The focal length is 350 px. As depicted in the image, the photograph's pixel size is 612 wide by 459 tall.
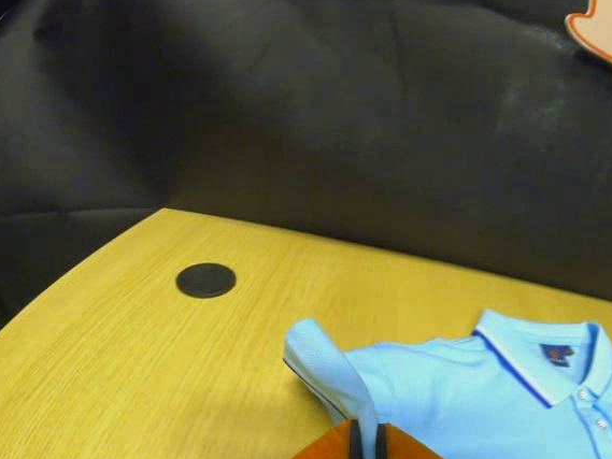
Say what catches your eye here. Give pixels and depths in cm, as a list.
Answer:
- table (116,399): 16.7 cm
- sleeve (322,367): 15.2 cm
- shirt (545,443): 14.9 cm

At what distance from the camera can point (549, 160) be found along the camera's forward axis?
11.45 inches

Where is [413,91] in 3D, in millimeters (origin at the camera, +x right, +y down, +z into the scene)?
(95, -156, 300)

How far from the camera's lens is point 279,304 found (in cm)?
27.2

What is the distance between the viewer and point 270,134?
0.35 metres

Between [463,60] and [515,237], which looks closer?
[463,60]

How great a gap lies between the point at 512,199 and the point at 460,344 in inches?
7.41

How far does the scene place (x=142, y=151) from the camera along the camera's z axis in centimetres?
37.5

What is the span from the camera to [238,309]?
26.1 centimetres

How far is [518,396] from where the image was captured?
197 mm

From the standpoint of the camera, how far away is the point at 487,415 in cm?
18.2

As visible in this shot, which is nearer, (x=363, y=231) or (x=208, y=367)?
(x=208, y=367)

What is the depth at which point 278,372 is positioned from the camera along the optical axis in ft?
0.68

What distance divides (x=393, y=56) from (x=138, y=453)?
39.9cm

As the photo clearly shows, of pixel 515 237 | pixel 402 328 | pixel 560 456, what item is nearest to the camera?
pixel 560 456

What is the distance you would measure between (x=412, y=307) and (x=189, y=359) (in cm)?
19.6

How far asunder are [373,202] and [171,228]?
22.3 cm

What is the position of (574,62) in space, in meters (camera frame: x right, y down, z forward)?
(0.256, -0.221, 0.237)
